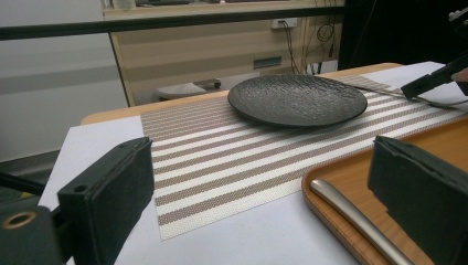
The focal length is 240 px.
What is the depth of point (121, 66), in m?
1.254
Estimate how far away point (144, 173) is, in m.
0.085
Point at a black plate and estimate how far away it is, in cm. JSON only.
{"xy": [295, 101], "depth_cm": 38.6}
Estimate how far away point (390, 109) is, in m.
0.367
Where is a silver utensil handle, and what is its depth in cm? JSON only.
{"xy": [323, 190], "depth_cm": 20.9}
